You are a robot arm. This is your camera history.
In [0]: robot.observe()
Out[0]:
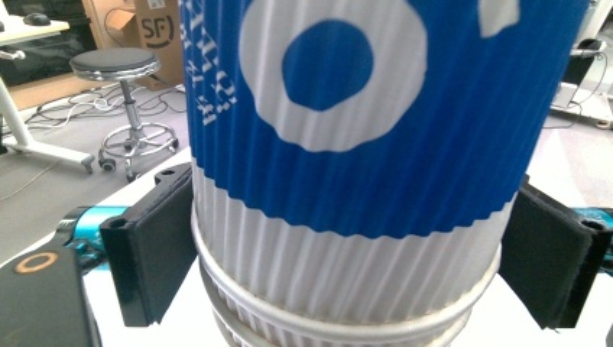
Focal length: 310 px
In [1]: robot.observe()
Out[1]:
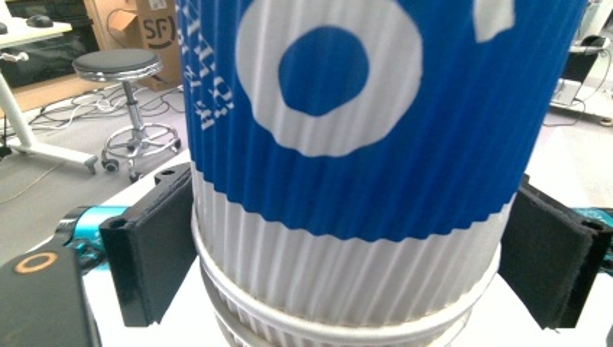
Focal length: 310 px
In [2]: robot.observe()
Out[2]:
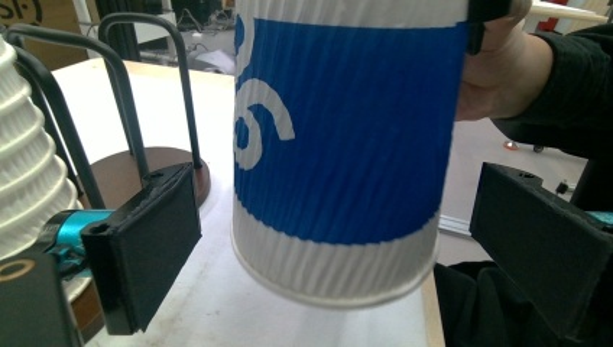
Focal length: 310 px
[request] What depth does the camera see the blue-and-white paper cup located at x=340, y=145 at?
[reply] 73 mm
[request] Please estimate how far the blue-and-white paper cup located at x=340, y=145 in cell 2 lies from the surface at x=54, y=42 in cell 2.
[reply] 171 mm
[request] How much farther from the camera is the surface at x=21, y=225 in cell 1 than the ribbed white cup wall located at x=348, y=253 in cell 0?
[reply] 1170 mm
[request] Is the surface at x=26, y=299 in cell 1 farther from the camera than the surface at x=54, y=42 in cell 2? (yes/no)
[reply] no
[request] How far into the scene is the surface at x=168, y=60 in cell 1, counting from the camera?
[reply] 2280 mm
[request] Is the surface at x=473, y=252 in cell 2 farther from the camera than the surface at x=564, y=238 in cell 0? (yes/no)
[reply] yes
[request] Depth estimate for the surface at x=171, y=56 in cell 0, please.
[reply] 2285 mm
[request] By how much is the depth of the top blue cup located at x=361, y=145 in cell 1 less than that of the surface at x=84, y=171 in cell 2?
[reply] 118 mm
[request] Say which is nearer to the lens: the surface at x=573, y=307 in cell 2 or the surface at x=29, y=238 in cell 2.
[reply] the surface at x=573, y=307 in cell 2
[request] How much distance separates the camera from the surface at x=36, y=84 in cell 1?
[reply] 1998 mm
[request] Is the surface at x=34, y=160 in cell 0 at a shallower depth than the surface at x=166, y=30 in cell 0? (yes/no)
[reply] yes
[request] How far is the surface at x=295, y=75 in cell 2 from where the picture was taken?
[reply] 70 mm
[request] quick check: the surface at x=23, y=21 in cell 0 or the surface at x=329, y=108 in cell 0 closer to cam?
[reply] the surface at x=329, y=108 in cell 0
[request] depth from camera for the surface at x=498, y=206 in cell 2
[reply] 88 mm
